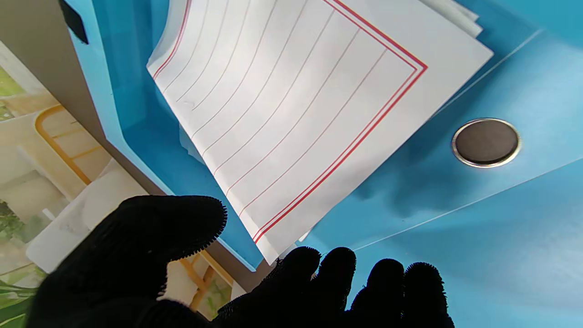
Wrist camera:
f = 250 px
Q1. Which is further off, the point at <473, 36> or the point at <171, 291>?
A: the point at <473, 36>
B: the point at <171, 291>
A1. B: the point at <171, 291>

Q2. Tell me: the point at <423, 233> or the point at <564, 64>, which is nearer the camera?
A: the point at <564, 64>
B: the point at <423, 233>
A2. A: the point at <564, 64>

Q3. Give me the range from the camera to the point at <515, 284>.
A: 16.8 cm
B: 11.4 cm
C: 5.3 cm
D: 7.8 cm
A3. A: 16.8 cm

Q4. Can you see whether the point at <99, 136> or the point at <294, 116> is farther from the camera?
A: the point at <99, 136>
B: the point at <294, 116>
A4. A: the point at <99, 136>

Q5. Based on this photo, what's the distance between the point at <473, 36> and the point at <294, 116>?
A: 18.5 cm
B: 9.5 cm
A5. B: 9.5 cm

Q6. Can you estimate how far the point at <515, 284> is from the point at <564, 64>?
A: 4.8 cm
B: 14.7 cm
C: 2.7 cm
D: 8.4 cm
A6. B: 14.7 cm

